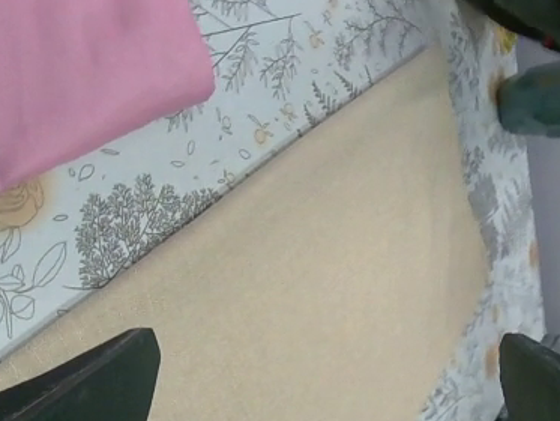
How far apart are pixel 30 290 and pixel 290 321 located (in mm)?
156

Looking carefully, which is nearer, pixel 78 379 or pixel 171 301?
pixel 78 379

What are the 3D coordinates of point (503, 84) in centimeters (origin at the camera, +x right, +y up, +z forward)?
(25.8, 14.4, 67.4)

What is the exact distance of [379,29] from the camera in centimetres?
45.2

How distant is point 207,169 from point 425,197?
253 mm

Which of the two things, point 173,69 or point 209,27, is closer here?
point 173,69

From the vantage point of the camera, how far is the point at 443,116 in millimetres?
536

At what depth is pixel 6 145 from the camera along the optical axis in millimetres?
216

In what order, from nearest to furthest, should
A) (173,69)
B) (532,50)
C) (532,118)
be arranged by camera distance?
(173,69) → (532,118) → (532,50)

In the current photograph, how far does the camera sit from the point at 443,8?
0.559 metres

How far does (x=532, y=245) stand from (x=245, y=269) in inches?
22.57

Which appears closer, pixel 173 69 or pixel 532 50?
pixel 173 69

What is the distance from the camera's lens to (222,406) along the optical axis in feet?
0.952

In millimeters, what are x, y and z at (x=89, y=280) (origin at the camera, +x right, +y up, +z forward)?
(-76, -28, 241)

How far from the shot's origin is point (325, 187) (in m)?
0.378

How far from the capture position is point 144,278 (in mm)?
261

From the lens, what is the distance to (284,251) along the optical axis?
340mm

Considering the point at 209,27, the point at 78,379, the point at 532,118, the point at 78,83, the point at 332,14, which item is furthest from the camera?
the point at 532,118

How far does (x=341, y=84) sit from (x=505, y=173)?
36.0 cm

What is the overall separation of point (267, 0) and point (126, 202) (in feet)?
0.513

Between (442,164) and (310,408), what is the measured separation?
0.276 meters

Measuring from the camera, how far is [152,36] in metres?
0.253

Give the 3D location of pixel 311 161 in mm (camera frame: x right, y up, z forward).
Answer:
(20, 30, 368)
